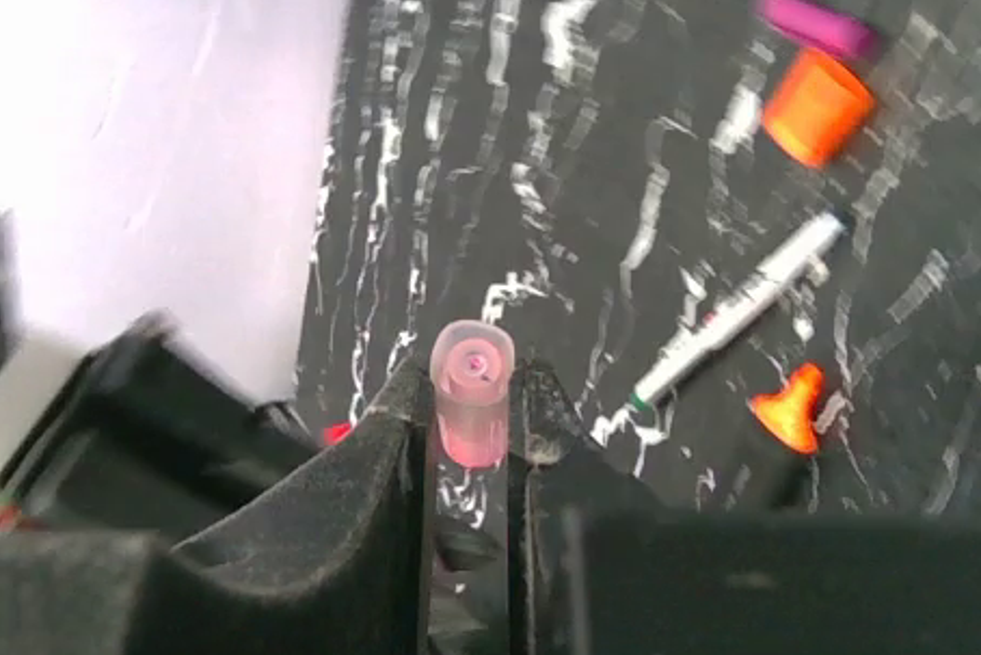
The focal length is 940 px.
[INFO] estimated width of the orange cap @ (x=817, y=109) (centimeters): 3.4
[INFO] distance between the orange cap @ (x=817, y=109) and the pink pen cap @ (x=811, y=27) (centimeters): 3.0
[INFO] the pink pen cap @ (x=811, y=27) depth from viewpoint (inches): 12.8
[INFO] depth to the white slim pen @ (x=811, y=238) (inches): 13.1
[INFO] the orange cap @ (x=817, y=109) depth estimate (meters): 0.320
